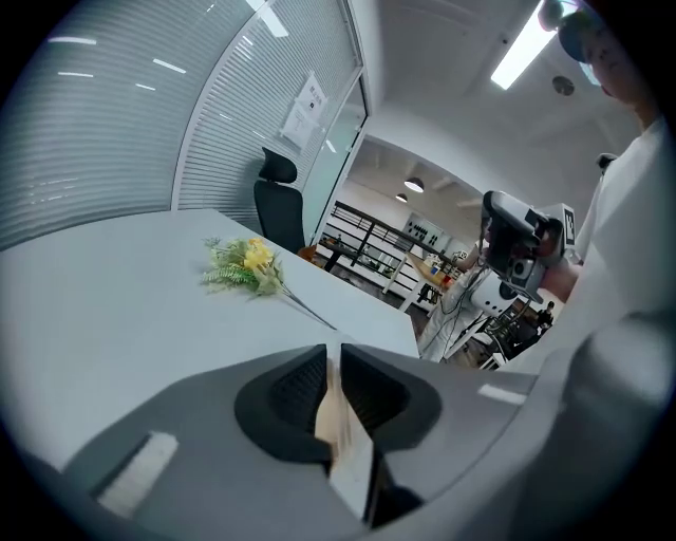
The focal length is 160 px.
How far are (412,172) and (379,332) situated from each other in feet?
15.451

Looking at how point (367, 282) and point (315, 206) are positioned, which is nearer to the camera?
point (315, 206)

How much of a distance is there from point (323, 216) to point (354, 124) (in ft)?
4.558

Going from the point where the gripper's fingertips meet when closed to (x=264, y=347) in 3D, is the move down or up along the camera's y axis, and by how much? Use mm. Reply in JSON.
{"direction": "down", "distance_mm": 75}

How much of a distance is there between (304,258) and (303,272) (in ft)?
1.734

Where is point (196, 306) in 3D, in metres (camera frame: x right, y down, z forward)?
(-0.239, 0.069, 0.224)

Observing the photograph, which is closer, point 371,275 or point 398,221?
point 371,275

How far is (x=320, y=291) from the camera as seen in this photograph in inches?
17.63

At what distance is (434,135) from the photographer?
180.5 centimetres

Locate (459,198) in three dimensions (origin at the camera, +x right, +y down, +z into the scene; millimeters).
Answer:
(3305, -1831, 3339)

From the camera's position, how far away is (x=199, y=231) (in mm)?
430

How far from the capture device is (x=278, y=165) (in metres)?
0.776

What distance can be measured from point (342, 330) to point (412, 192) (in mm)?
4683

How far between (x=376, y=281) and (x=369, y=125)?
2557 millimetres

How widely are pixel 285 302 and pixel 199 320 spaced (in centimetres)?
17.7

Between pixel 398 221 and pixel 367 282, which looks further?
pixel 398 221

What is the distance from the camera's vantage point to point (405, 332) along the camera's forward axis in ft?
1.411

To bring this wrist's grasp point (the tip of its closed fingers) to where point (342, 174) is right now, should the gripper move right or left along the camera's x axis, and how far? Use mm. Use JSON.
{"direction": "right", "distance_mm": 126}

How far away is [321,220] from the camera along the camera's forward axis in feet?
8.152

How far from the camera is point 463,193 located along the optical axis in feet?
10.582

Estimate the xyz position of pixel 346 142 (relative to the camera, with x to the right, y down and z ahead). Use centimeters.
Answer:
(17.2, -165.7, 177.4)

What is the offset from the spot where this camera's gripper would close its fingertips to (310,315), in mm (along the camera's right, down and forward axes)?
(-61, 52, 232)

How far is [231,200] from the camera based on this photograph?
758 mm

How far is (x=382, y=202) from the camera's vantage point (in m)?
4.257

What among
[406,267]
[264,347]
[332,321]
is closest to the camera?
[264,347]

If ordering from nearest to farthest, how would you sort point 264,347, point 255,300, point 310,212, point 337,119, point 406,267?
point 264,347 → point 255,300 → point 337,119 → point 310,212 → point 406,267

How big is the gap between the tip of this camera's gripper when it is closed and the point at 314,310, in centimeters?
26.3
